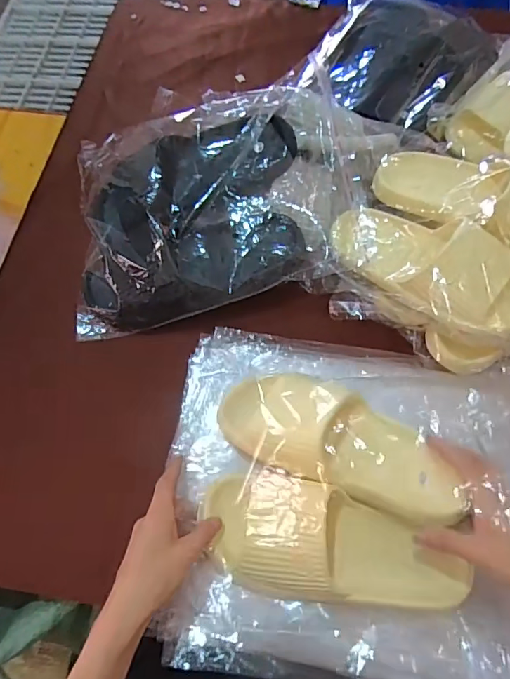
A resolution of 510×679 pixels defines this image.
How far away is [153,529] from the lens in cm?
42.3

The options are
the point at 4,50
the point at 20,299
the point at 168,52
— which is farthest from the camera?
the point at 4,50

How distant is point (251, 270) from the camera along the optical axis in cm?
54.2

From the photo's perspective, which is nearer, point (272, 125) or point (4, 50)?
point (272, 125)

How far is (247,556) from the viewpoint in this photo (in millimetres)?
444

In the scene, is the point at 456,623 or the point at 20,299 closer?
the point at 456,623

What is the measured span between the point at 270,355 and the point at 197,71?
0.548 meters

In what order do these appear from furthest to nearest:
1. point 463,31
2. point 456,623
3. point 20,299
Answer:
point 463,31 > point 20,299 > point 456,623

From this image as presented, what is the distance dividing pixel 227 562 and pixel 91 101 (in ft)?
2.396

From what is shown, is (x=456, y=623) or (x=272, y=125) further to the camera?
(x=272, y=125)

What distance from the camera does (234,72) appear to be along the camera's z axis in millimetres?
794

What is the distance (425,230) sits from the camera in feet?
1.798

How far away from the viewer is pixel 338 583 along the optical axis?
44.3cm

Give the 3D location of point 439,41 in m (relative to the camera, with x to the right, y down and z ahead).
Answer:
(0.282, -0.456, 0.705)

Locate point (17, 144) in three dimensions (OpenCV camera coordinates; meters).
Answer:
(-0.410, -0.337, 0.797)

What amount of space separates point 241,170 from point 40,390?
37.7cm

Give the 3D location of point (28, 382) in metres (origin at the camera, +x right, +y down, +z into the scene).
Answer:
(-0.286, 0.055, 0.582)

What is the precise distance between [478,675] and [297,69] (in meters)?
0.674

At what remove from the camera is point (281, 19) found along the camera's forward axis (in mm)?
832

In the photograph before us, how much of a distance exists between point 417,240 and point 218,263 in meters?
0.238

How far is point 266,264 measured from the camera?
53.8 cm

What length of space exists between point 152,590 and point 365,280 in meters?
0.386

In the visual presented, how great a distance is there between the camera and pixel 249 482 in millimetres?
458
